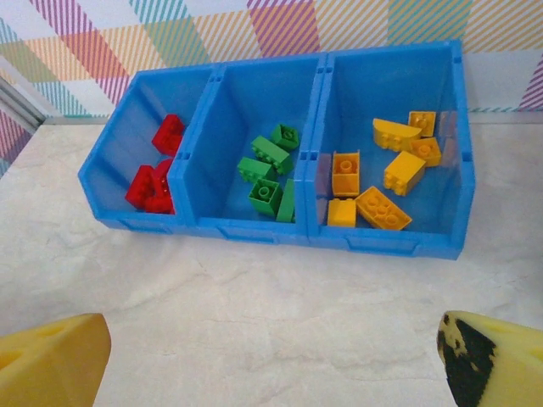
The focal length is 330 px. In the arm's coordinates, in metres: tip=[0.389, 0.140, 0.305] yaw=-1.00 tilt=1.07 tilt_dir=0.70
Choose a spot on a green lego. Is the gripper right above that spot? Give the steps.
Green lego: pixel (265, 197)
Going straight down, the gripper lands at: (341, 400)
Offset right in the image ~ -0.064 m
Offset up in the image ~ 0.226 m
Image right, in the arm's axes = (cos(yaw), sin(yaw)) = (cos(-1.00), sin(-1.00)) = (0.540, -0.841)
Image up, in the arm's axes = (-sin(yaw), cos(yaw)) = (0.841, 0.540)
Move = offset right * image right + offset up * image up = -0.064 * (0.540, -0.841) + 0.226 * (0.841, 0.540) = (0.156, 0.176) m
New position = tip + move = (0.389, 0.140) + (0.156, 0.176) = (0.545, 0.316) m
Distance to move = sqrt(0.156**2 + 0.176**2) = 0.235 m
Lined up (within 0.02 m)? 0.235 >= 0.02, so no
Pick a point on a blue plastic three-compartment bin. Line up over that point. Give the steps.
Blue plastic three-compartment bin: pixel (328, 95)
Going straight down, the gripper lands at: (341, 400)
Offset right in the image ~ 0.033 m, ignoring height (the point only appears left of the landing spot because of the viewpoint)
Offset up in the image ~ 0.301 m
Image right, in the arm's axes = (cos(yaw), sin(yaw)) = (cos(-1.00), sin(-1.00)) = (0.540, -0.841)
Image up, in the arm's axes = (-sin(yaw), cos(yaw)) = (0.841, 0.540)
Move = offset right * image right + offset up * image up = 0.033 * (0.540, -0.841) + 0.301 * (0.841, 0.540) = (0.271, 0.135) m
New position = tip + move = (0.389, 0.140) + (0.271, 0.135) = (0.660, 0.275) m
Distance to move = sqrt(0.271**2 + 0.135**2) = 0.303 m
Lined up already (within 0.02 m)? 0.303 >= 0.02, so no
